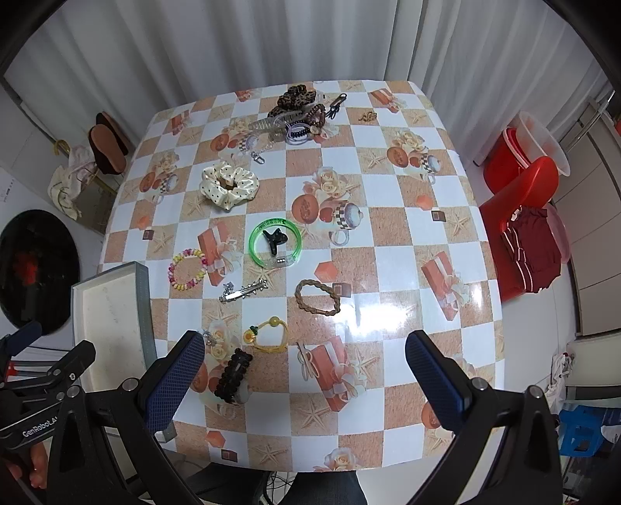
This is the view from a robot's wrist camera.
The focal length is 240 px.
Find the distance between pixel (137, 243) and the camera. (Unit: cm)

37.0

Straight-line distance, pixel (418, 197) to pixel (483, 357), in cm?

28.5

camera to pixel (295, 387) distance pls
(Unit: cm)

29.2

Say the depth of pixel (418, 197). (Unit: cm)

36.1

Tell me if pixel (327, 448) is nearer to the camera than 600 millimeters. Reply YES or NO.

YES

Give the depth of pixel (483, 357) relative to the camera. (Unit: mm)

270

